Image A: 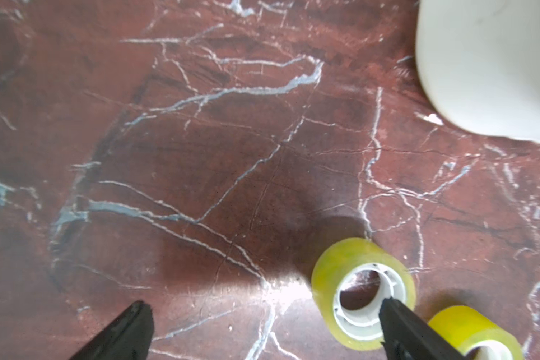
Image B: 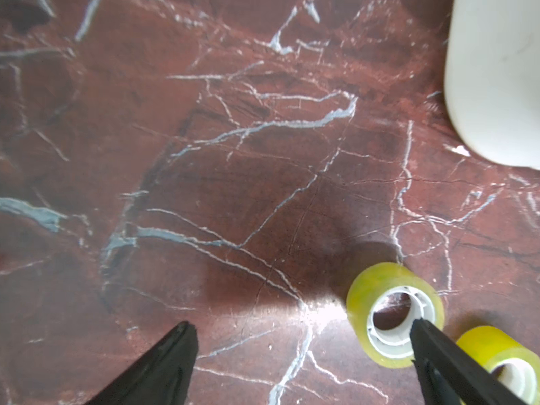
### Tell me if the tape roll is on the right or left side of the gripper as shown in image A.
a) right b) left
a

